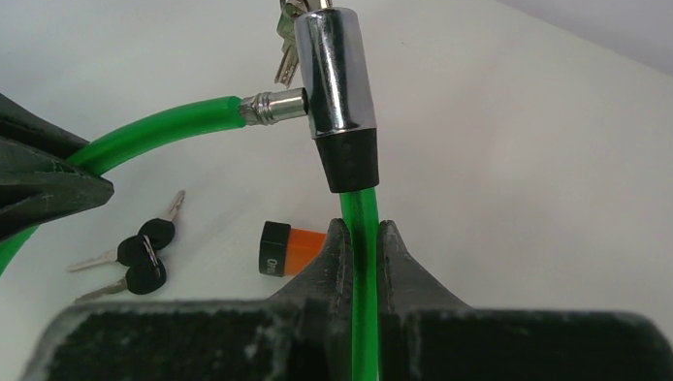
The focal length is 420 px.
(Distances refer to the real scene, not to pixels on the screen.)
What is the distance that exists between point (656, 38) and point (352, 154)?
51.8 cm

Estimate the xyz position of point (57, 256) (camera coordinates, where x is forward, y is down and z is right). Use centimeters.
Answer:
(29.1, 4.4, -18.5)

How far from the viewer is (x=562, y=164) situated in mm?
361

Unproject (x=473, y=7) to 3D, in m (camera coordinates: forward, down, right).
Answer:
(0.517, -0.236, 0.177)

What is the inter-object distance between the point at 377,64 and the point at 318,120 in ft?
1.092

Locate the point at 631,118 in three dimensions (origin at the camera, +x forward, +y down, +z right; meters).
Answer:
(0.403, -0.074, 0.304)

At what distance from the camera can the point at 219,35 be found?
0.451 meters

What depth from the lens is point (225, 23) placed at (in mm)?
465

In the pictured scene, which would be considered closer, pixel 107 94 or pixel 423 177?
pixel 423 177

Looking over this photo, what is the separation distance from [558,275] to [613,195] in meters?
0.108

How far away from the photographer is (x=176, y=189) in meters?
0.327

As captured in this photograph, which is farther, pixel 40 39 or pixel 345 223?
pixel 40 39

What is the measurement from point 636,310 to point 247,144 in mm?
322

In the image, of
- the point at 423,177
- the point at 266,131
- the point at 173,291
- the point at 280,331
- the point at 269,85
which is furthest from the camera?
the point at 269,85

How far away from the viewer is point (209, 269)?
0.947 feet

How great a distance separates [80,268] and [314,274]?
0.251 metres

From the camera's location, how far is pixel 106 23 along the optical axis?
452 mm

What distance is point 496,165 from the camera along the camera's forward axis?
35.6 cm

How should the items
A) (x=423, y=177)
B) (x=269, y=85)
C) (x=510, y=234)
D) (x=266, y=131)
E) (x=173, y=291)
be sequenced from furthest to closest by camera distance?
(x=269, y=85)
(x=266, y=131)
(x=423, y=177)
(x=510, y=234)
(x=173, y=291)

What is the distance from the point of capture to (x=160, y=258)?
0.292 m

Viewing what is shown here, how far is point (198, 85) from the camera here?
0.400 m

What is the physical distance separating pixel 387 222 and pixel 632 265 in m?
0.269

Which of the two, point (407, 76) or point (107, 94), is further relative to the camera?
point (407, 76)
